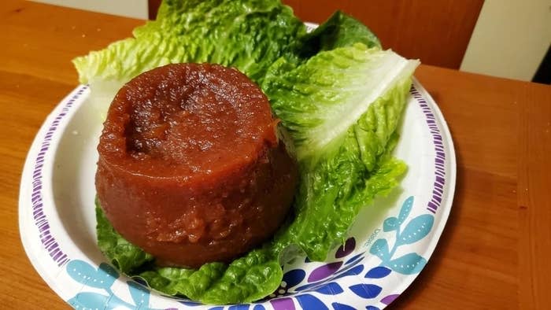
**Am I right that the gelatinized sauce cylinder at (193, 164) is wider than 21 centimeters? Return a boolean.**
False

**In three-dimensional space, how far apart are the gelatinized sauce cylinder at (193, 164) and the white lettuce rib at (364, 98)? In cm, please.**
13.1 centimeters.

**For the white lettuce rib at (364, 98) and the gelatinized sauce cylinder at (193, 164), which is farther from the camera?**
The white lettuce rib.

